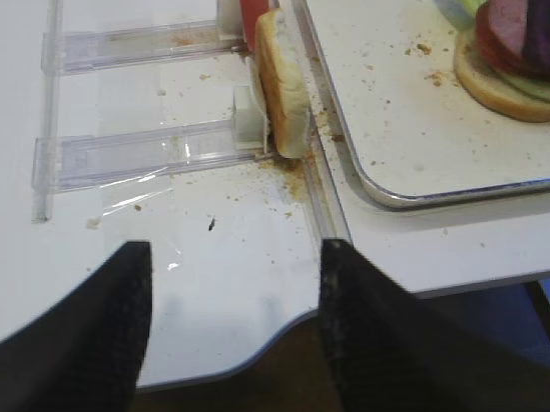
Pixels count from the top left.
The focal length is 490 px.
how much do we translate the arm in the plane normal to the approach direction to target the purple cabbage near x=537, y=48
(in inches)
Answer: right: 7.4 in and up: 0.9 in
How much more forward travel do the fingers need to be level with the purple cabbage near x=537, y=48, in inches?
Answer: 8.1 in
